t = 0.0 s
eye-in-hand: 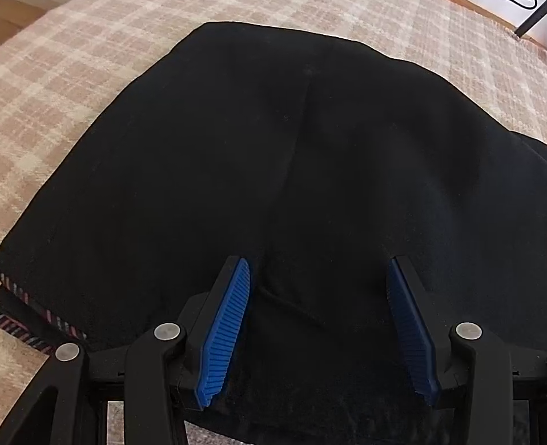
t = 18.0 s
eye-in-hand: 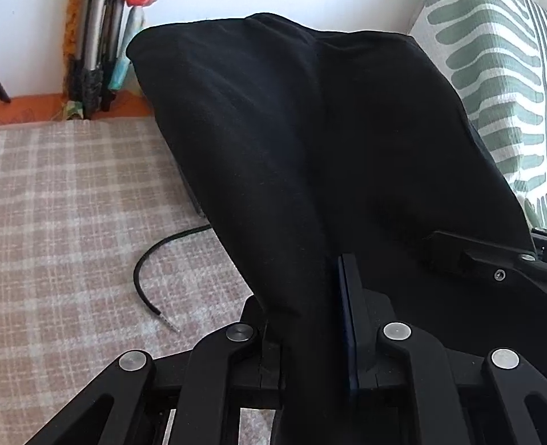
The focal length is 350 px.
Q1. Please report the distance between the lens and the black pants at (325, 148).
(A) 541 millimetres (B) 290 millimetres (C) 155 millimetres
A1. (C) 155 millimetres

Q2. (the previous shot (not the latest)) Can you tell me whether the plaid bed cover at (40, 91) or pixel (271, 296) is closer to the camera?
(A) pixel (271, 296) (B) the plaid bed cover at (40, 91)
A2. (A) pixel (271, 296)

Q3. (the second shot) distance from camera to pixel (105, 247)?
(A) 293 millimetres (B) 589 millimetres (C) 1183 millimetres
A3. (A) 293 millimetres

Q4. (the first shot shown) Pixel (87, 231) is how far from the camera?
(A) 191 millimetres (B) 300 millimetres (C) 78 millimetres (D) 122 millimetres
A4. (D) 122 millimetres

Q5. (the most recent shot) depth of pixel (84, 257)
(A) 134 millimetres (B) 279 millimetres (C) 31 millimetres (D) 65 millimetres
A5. (B) 279 millimetres

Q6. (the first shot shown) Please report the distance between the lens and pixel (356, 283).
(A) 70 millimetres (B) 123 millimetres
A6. (B) 123 millimetres

